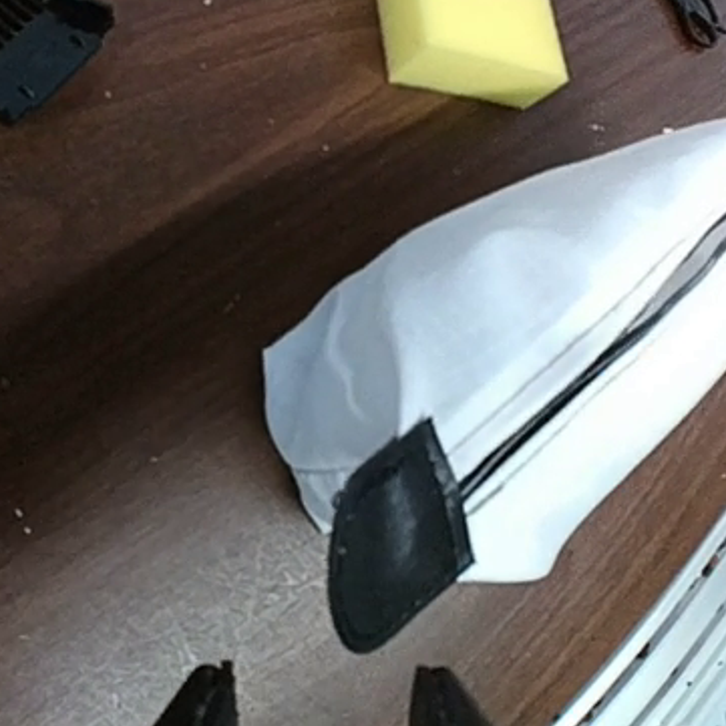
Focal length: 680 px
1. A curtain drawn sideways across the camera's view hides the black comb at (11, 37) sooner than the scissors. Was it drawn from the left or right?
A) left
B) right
A) left
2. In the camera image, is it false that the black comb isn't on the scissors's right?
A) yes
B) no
B) no
